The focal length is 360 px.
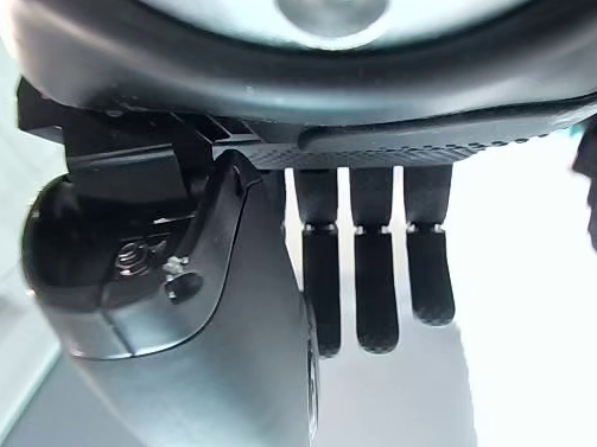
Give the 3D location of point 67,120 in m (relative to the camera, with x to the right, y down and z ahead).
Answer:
(-0.037, -0.017, 0.058)

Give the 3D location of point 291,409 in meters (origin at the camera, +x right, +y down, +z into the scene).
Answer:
(-0.002, 0.041, 0.081)

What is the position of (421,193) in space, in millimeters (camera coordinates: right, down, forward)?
(50, -12, 142)

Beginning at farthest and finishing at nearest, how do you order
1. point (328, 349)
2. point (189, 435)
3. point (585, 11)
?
point (328, 349) > point (189, 435) > point (585, 11)

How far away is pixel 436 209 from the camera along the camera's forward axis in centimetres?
14.7

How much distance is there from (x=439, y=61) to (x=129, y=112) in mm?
46

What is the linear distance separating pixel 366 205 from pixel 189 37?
0.11 m

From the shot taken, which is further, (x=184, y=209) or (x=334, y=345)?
(x=334, y=345)

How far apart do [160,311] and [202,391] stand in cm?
1.9

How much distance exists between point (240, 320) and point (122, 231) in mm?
24

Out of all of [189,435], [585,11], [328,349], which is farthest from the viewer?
[328,349]

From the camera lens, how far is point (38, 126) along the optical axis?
6.3 cm

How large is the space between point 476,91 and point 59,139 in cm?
6.8

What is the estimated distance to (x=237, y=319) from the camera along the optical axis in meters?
0.06

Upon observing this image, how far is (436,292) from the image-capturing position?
0.15 m

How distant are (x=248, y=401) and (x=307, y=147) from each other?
0.05 meters

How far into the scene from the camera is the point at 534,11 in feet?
0.15

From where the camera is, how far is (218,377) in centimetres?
6.1

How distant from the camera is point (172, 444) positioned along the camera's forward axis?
6.7 centimetres

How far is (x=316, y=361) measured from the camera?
110 mm

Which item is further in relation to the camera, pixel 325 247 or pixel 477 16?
pixel 325 247

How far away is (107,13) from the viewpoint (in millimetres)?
43
